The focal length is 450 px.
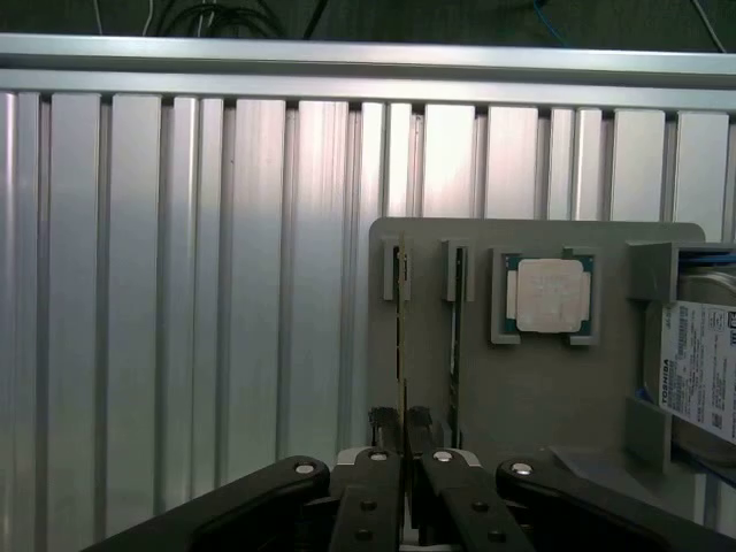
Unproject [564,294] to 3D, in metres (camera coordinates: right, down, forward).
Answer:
(0.116, 0.008, 0.265)

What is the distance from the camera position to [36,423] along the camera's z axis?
0.296 m

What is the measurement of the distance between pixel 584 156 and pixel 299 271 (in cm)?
19.5

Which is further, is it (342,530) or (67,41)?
(67,41)

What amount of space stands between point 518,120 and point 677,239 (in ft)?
0.405

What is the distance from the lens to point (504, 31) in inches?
43.72

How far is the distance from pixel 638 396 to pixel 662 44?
1211 mm

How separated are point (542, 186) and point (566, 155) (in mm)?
24

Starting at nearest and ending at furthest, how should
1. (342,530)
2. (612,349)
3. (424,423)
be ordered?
(342,530)
(424,423)
(612,349)

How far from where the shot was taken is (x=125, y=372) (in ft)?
0.961

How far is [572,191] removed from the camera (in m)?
0.286

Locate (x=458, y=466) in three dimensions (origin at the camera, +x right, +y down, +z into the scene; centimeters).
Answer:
(2.1, 4.2, 10.3)

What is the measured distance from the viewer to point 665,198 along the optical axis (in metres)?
0.287

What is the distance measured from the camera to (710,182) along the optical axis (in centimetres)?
28.3

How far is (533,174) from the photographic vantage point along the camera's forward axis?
285mm

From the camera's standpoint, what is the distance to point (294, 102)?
29.2cm

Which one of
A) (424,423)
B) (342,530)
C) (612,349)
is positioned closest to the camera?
(342,530)

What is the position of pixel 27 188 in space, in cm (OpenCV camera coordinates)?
(-22.2, -6.1, 29.2)

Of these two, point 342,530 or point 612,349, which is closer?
point 342,530

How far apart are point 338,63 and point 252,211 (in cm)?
10.8

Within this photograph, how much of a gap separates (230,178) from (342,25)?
1009 millimetres

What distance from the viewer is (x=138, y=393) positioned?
11.54 inches

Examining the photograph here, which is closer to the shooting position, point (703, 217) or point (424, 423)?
point (424, 423)
